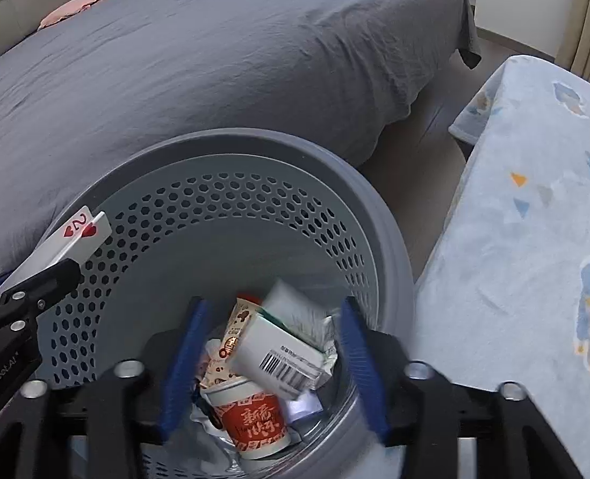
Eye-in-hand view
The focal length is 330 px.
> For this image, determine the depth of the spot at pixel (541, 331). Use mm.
about 146 mm
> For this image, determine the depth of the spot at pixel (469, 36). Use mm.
about 779 mm
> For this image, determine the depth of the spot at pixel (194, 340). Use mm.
about 93 mm
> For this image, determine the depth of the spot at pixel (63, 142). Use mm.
about 263 mm
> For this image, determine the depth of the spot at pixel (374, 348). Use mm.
about 88 mm
